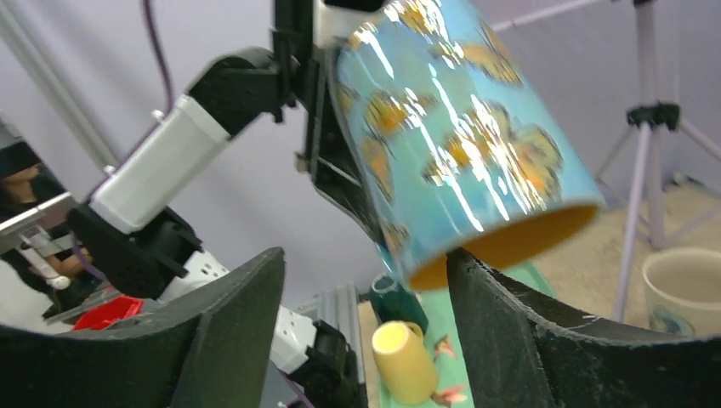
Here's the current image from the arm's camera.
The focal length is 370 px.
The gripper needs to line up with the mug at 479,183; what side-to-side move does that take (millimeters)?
38 millimeters to the right, approximately.
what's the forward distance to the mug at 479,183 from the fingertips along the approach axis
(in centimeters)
Something like 0.6 centimeters.
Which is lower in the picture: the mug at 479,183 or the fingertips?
In the picture, the fingertips appear lower than the mug at 479,183.
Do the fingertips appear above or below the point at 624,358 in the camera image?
The fingertips appear above the point at 624,358 in the camera image.
